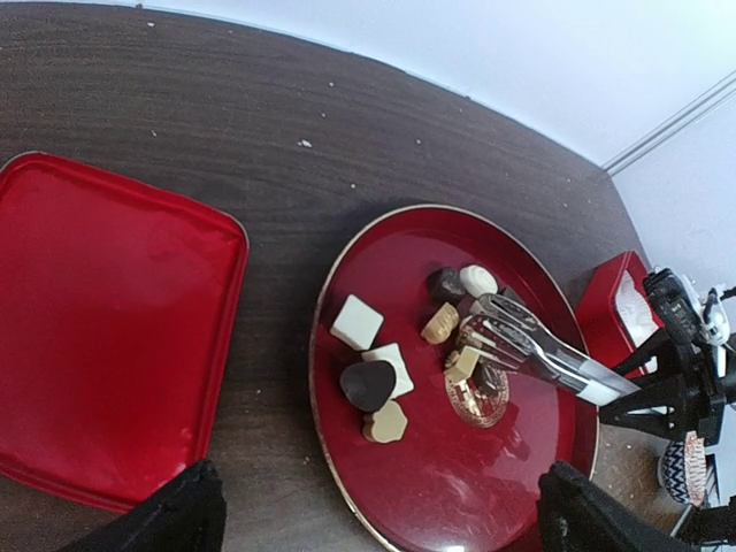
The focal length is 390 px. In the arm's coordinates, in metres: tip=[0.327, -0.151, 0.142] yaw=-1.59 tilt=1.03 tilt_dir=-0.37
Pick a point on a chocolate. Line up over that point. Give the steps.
Chocolate: at (366, 382)
Where the gripper would land: (265, 480)
Error right in the image ~ 0.051 m
Error up in the image ~ 0.063 m
Image right, in the arm's axes = (cos(yaw), sin(yaw)) = (cos(-1.59), sin(-1.59)) = (-0.019, -1.000)
Image up, in the arm's axes = (-sin(yaw), cos(yaw)) = (1.000, -0.019)
Move = error right * image right + error up * image up = 0.051 * (-0.019, -1.000) + 0.063 * (1.000, -0.019) = (0.062, -0.052) m
Goal = tip + move = (0.327, -0.151) + (0.062, -0.052) = (0.389, -0.203) m
Distance to move = sqrt(0.062**2 + (-0.052)**2) = 0.081 m
Lined up to begin with (within 0.02 m)? 0.081 >= 0.02, so no
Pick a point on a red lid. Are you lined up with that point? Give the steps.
Red lid: at (121, 270)
Where the gripper would land: (265, 480)
Error right in the image ~ -0.105 m
Error up in the image ~ 0.104 m
Image right, in the arm's axes = (cos(yaw), sin(yaw)) = (cos(-1.59), sin(-1.59)) = (-0.019, -1.000)
Image up, in the arm's axes = (-sin(yaw), cos(yaw)) = (1.000, -0.019)
Move = error right * image right + error up * image up = -0.105 * (-0.019, -1.000) + 0.104 * (1.000, -0.019) = (0.106, 0.103) m
Goal = tip + move = (0.327, -0.151) + (0.106, 0.103) = (0.433, -0.048) m
Distance to move = sqrt(0.106**2 + 0.103**2) = 0.148 m
Lined up (within 0.02 m)? 0.148 >= 0.02, so no
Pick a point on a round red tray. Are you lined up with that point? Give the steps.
Round red tray: at (453, 488)
Where the gripper would land: (265, 480)
Error right in the image ~ 0.134 m
Error up in the image ~ -0.002 m
Image right, in the arm's axes = (cos(yaw), sin(yaw)) = (cos(-1.59), sin(-1.59)) = (-0.019, -1.000)
Image up, in the arm's axes = (-sin(yaw), cos(yaw)) = (1.000, -0.019)
Move = error right * image right + error up * image up = 0.134 * (-0.019, -1.000) + (-0.002) * (1.000, -0.019) = (-0.005, -0.134) m
Goal = tip + move = (0.327, -0.151) + (-0.005, -0.134) = (0.322, -0.285) m
Distance to move = sqrt((-0.005)**2 + (-0.134)**2) = 0.134 m
Lined up (within 0.02 m)? 0.134 >= 0.02, so no
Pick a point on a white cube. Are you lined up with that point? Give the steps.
White cube: at (357, 327)
Where the gripper would land: (265, 480)
Error right in the image ~ 0.044 m
Error up in the image ~ 0.098 m
Image right, in the arm's axes = (cos(yaw), sin(yaw)) = (cos(-1.59), sin(-1.59)) = (-0.019, -1.000)
Image up, in the arm's axes = (-sin(yaw), cos(yaw)) = (1.000, -0.019)
Move = error right * image right + error up * image up = 0.044 * (-0.019, -1.000) + 0.098 * (1.000, -0.019) = (0.097, -0.046) m
Goal = tip + move = (0.327, -0.151) + (0.097, -0.046) = (0.424, -0.197) m
Distance to move = sqrt(0.097**2 + (-0.046)**2) = 0.107 m
Lined up (within 0.02 m)? 0.107 >= 0.02, so no
